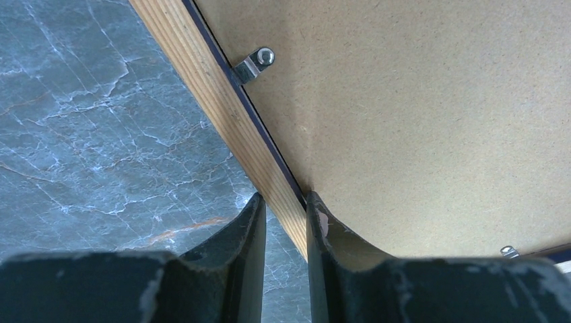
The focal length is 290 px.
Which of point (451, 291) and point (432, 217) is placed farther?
point (432, 217)

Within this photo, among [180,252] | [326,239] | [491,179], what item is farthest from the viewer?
[180,252]

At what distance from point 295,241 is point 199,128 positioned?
0.287 feet

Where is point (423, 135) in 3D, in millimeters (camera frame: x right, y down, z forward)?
(65, -13, 142)

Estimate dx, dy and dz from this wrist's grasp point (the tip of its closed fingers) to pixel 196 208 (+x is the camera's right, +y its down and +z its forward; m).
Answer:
(-0.051, 0.008, 0.017)

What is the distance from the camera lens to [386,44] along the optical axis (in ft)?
0.378

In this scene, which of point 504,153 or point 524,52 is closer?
point 524,52

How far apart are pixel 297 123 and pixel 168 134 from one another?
0.062 m

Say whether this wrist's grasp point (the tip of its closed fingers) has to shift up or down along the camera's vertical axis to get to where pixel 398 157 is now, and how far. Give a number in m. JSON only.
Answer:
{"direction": "up", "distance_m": 0.021}

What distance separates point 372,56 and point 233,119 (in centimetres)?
6.4

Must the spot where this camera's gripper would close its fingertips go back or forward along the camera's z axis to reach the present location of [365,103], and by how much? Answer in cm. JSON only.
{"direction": "back", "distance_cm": 1.9}

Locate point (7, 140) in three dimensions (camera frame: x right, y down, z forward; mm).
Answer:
(-133, -10, 135)

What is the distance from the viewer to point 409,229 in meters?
0.182

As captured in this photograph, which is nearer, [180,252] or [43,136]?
[43,136]

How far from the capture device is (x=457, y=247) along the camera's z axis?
0.634 feet

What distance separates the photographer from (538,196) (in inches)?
6.65

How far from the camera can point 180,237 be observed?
7.09 inches

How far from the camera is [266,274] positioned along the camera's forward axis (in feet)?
0.679

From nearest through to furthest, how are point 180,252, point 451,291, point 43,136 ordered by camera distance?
point 451,291 < point 43,136 < point 180,252

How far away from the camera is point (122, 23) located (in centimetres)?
10.9

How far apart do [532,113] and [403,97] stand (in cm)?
6.5

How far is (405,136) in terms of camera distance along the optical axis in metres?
0.142

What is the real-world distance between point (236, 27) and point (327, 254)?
89 millimetres

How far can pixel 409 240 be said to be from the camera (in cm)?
18.8

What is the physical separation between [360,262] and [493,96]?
112 mm

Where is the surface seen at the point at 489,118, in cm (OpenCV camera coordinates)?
(9.4, -2.1, 13.7)

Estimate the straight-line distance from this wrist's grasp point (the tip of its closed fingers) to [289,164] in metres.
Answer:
0.018
